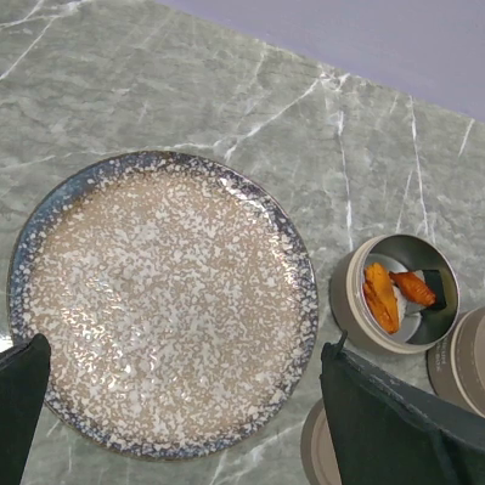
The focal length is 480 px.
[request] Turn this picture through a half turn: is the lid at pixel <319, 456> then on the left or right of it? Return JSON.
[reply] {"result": "left"}
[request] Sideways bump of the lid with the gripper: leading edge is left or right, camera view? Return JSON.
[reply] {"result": "right"}
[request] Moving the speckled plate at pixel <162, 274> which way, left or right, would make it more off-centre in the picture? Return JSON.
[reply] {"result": "left"}
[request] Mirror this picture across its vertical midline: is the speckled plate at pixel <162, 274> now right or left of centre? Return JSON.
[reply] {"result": "right"}
